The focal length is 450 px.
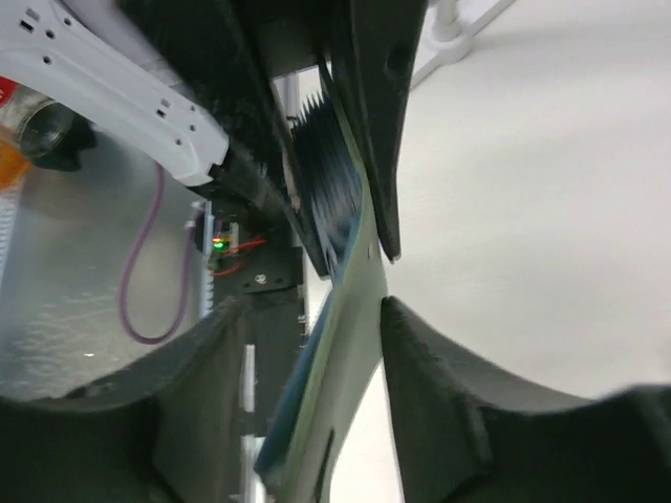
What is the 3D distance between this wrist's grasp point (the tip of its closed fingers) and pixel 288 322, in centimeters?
35.9

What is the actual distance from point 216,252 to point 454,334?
0.290 metres

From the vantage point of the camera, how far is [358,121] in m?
0.132

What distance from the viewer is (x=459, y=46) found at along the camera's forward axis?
0.552m

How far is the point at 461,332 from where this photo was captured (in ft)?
1.490

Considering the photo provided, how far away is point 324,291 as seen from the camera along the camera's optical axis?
19.85 inches

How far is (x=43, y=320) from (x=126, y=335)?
14.1 centimetres

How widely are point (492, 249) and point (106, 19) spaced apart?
410 mm

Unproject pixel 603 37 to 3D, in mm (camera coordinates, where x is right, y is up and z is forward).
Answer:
(307, 246, 529)

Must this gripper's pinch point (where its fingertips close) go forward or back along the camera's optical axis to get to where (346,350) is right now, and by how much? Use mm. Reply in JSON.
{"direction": "back", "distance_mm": 18}

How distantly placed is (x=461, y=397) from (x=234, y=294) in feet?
1.570

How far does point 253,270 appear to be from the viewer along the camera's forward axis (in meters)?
0.528

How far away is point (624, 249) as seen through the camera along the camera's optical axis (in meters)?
0.443

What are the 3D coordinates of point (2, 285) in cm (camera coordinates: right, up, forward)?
(-48.2, -4.9, 63.1)

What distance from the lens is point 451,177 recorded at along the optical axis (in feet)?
1.693

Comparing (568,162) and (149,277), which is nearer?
(568,162)

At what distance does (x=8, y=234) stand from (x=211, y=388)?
739 millimetres

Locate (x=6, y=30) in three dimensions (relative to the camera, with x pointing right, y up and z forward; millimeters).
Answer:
(-224, 151, 298)

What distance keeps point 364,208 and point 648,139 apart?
471 mm

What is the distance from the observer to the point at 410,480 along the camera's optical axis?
0.102 m

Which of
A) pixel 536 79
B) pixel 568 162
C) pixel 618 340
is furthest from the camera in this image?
pixel 536 79

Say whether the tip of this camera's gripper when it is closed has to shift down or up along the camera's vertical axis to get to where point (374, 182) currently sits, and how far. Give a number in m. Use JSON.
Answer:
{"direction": "up", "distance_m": 0.039}

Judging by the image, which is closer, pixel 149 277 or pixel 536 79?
pixel 536 79

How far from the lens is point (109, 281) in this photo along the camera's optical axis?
58.6cm

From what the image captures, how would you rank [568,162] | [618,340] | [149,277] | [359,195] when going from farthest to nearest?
[149,277] → [568,162] → [618,340] → [359,195]

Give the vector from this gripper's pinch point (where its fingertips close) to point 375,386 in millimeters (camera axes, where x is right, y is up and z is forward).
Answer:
(48, -118, 307)

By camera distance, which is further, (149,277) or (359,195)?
(149,277)
